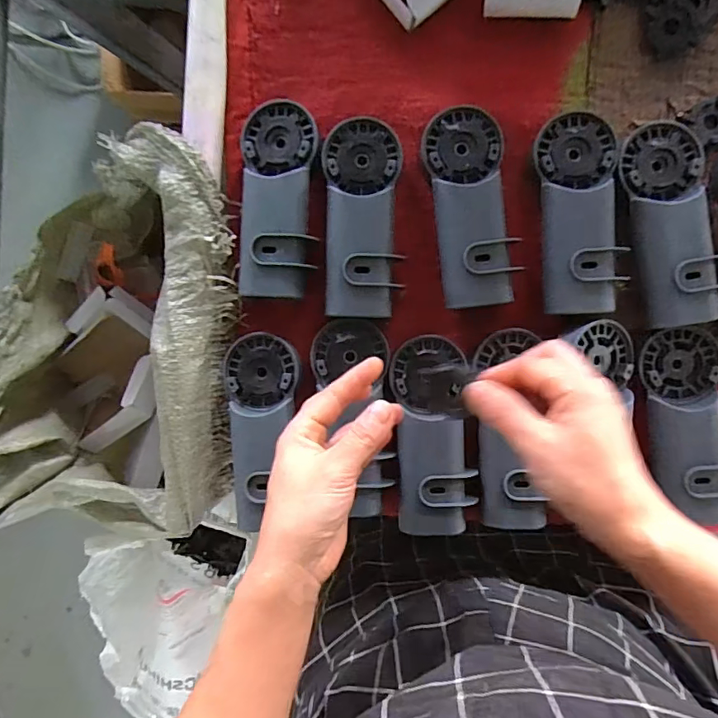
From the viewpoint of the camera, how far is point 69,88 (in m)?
1.194

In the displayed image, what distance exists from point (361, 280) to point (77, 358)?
49.2cm

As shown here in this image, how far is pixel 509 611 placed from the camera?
0.348 meters

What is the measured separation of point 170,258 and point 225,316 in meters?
0.066

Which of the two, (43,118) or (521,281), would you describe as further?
(43,118)

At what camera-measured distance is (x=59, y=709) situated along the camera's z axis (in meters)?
1.268

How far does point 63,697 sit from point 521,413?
1.578 m

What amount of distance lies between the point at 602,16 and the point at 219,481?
0.524 metres

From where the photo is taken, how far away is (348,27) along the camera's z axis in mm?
422

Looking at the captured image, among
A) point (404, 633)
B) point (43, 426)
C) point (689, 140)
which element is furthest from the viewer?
point (43, 426)

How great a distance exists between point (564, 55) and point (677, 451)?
34.4 cm

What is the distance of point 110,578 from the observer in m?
0.640

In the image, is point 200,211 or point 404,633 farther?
point 200,211

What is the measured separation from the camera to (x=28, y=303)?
53.3 centimetres

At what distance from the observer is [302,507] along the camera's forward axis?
271 mm

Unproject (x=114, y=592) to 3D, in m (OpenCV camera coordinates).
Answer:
(-0.332, 0.316, 0.656)

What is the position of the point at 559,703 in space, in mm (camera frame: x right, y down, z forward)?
(80, 137, 193)

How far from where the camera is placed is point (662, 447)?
0.395 metres

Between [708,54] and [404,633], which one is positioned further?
[708,54]

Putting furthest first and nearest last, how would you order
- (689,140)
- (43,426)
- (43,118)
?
(43,118)
(43,426)
(689,140)

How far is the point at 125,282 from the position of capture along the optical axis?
626 mm

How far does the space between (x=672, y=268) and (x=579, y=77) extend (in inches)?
7.22

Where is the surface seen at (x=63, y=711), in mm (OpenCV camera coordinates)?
(-777, 929, 1273)
